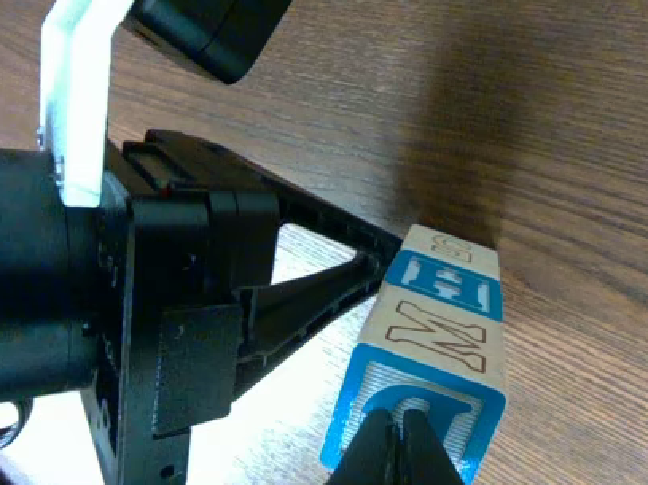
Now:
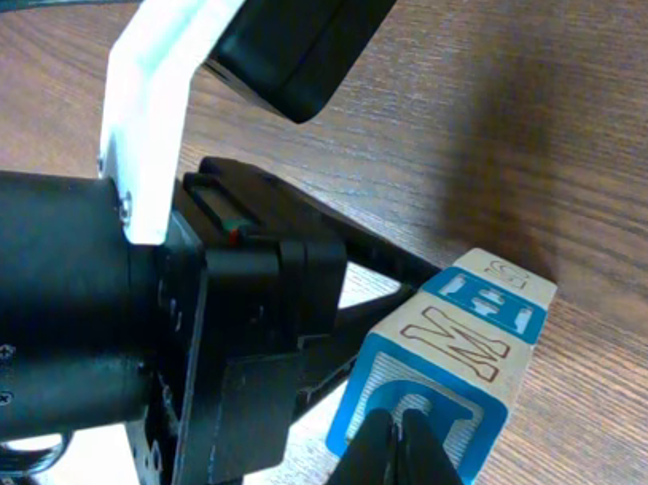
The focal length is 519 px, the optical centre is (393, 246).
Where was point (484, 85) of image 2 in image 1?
[448, 76]
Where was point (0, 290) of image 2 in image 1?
moved
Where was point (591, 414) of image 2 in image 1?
[558, 401]
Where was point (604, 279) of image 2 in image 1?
[567, 267]
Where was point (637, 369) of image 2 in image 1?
[602, 355]
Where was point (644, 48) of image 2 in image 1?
[601, 37]
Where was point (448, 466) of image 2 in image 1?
on the gripper
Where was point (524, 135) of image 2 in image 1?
[488, 126]
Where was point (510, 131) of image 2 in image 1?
[474, 122]
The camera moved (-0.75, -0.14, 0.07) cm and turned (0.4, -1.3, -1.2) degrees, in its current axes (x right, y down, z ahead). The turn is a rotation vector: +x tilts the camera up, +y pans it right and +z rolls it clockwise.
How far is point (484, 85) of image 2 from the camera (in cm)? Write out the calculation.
Same point in image 1: (448, 76)
Lens distortion: small
Corrected for the turn = (448, 76) rotated by (-0.4, 1.3, 1.2) degrees = (463, 81)
Shift in x = 463 - 484 = -21 px
Pixels from centre = 463 - 393 = 70 px
Depth = (focal length * move right - pixels from centre * move ahead) / shift = (519 * (-0.75) - 70 * 0.07) / (-21) = (-389.25 - 4.9) / (-21) = -394.15 / (-21) = 18.8 cm
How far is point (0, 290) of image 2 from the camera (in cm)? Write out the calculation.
Same point in image 1: it moved, so can't triangulate
Depth ~ 8.9 cm
